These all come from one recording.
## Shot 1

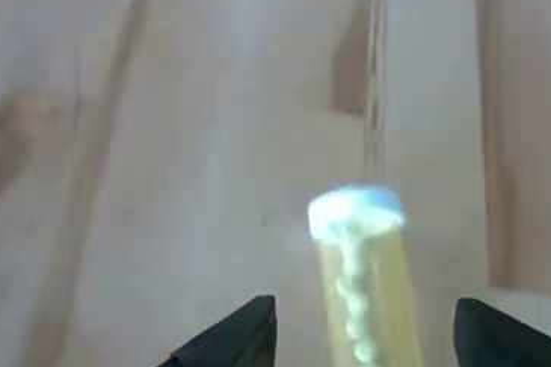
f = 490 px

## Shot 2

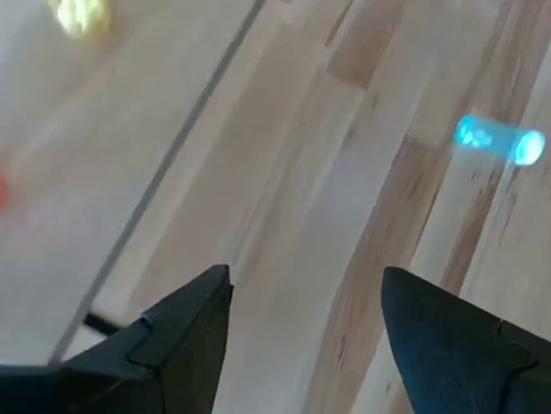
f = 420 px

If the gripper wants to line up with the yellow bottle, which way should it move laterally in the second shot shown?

left

